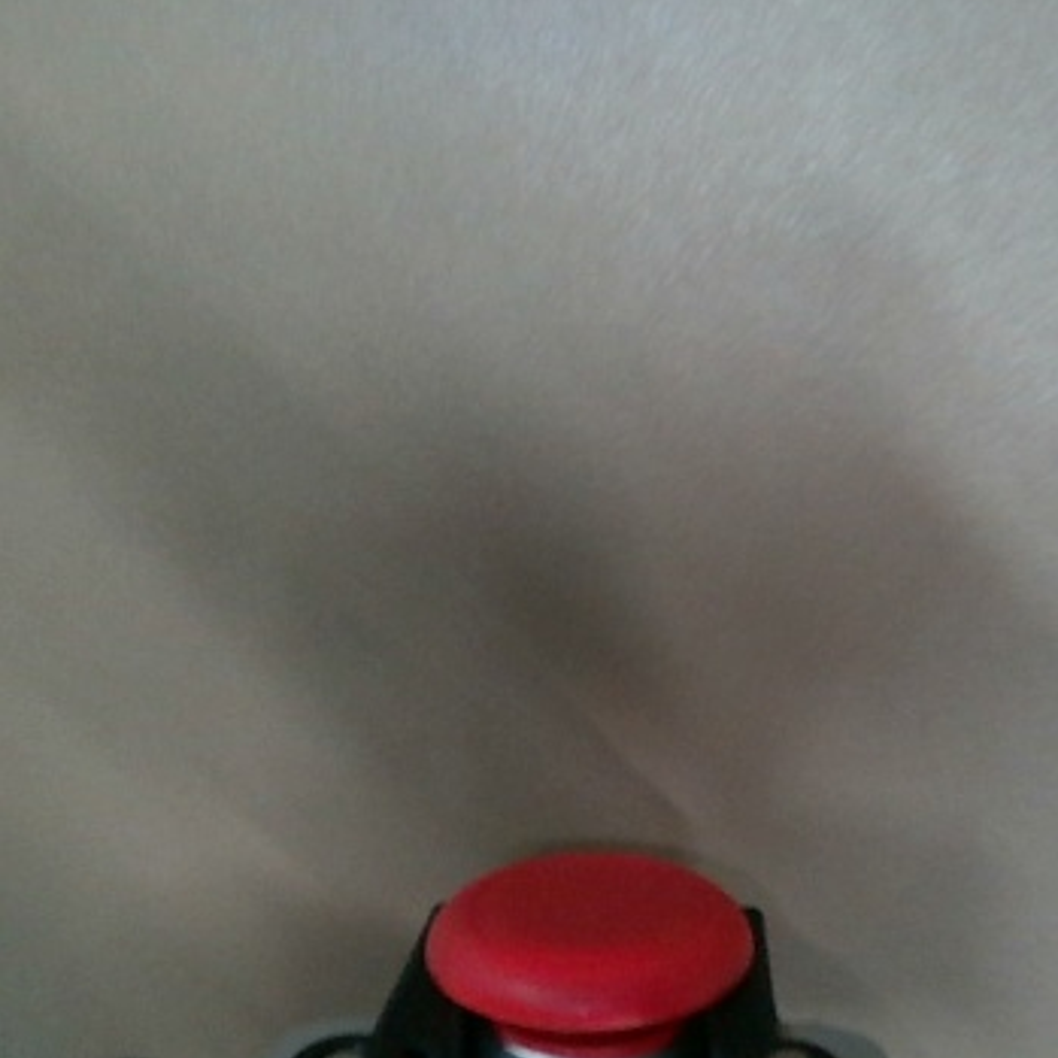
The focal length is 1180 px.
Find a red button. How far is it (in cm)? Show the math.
Position in the image: (589, 953)
Edge pixels: (428, 956), (750, 956)
Span in the image = 750 − 428 = 322 px
Real span ≈ 3.8 cm
Distance from the camera = focal length × real span / span in the image = 1180 × 3.8 / 322 = 13.9 cm
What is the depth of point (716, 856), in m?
0.164
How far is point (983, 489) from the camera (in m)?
0.152
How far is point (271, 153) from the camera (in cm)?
14.8
